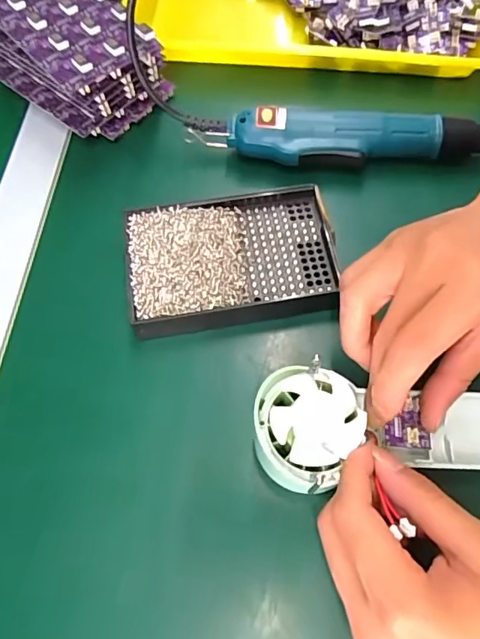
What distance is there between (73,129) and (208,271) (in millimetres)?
170

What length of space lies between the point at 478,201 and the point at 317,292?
110 millimetres

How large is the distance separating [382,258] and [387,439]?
9.7 cm

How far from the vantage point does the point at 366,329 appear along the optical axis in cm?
24.8

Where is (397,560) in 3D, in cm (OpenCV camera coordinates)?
(6.5, 9.8, 19.6)

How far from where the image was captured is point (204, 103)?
432mm

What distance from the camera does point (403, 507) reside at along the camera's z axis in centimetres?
22.5

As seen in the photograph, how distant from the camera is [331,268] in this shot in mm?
326

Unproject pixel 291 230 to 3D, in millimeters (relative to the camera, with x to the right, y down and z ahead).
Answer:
(38, -63, 340)

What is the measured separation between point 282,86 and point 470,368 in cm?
31.3

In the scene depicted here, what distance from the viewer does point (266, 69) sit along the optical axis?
0.43 metres

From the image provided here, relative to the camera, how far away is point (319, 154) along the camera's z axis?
14.15 inches

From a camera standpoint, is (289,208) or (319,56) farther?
(319,56)

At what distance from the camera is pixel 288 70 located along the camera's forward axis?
433mm

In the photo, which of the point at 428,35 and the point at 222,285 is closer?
the point at 222,285

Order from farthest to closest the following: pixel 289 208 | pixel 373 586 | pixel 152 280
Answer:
pixel 289 208
pixel 152 280
pixel 373 586

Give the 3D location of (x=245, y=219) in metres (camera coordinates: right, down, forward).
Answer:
(0.006, -0.071, 0.345)

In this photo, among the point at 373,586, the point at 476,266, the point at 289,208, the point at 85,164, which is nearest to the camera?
the point at 373,586

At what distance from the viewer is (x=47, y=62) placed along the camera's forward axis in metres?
0.35

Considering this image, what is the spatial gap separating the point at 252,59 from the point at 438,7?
185 mm

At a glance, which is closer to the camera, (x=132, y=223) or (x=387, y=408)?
(x=387, y=408)

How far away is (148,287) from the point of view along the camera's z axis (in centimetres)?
31.3

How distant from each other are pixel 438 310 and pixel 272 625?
0.583 ft
